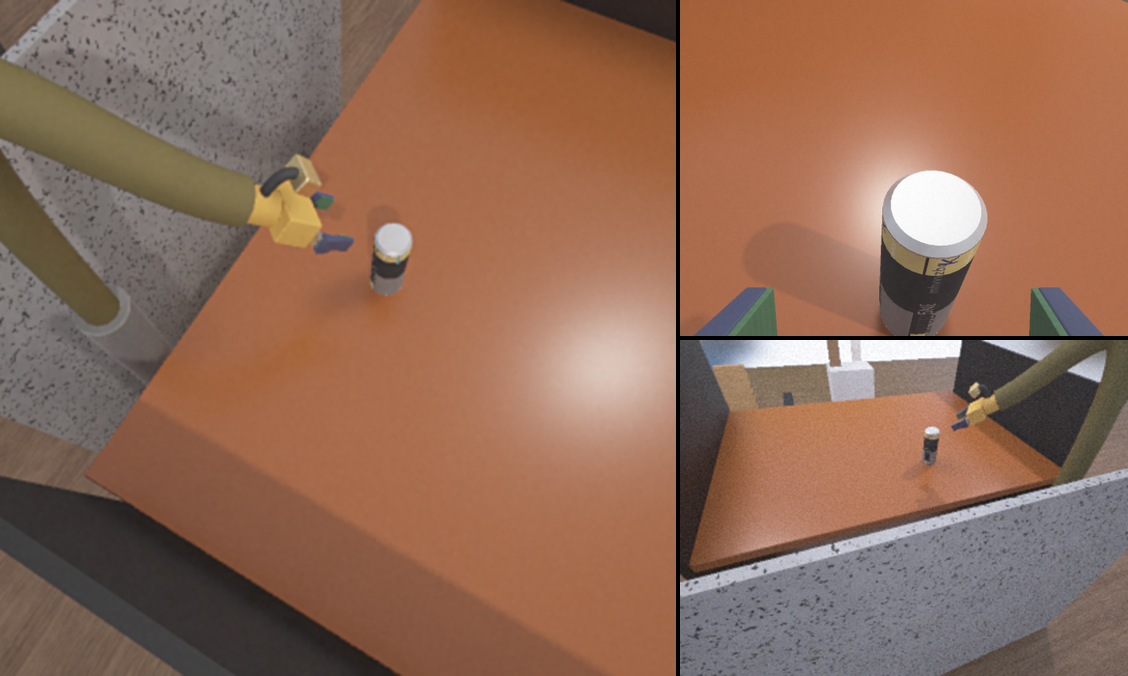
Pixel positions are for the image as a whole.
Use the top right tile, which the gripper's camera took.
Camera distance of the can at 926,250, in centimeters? 16.6 centimeters or so.
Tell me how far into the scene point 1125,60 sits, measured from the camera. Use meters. Somewhere near 0.548 meters.
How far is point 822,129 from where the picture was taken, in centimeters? Around 40.3 centimeters.
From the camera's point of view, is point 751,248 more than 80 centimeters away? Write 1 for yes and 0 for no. 0
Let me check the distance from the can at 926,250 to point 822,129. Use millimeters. Estimated: 269 millimeters.
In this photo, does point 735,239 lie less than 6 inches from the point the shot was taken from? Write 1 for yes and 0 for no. 0
